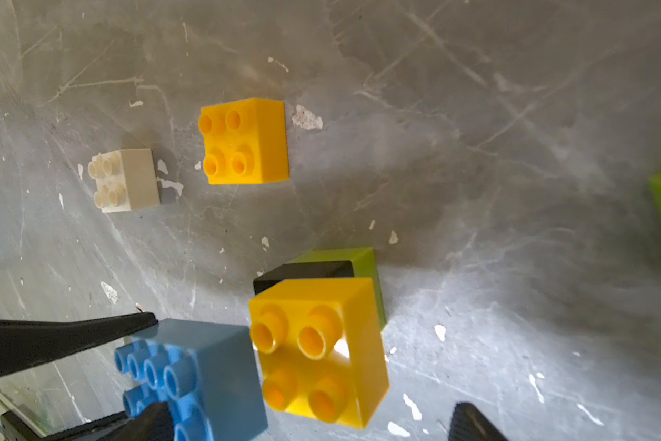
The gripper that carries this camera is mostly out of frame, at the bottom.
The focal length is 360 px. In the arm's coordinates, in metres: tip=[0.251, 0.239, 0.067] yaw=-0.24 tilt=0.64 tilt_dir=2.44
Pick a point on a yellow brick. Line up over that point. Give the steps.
Yellow brick: at (318, 350)
Where the gripper would land: (309, 418)
Offset right in the picture ≈ 0.003 m
Offset up in the picture ≈ 0.020 m
Picture right, in the arm's axes = (cos(yaw), sin(yaw)) = (cos(-0.24), sin(-0.24)) = (0.971, -0.238)
Picture up, in the arm's axes = (-sin(yaw), cos(yaw)) = (0.238, 0.971)
Move = offset right * picture right + offset up * picture up = 0.003 * (0.971, -0.238) + 0.020 * (0.238, 0.971) = (0.008, 0.019) m
Target = tip + move = (0.251, 0.239) + (0.008, 0.019) = (0.259, 0.258) m
Length of the move = sqrt(0.008^2 + 0.019^2) = 0.021 m
Already lined up (within 0.02 m)? 0.021 >= 0.02, so no
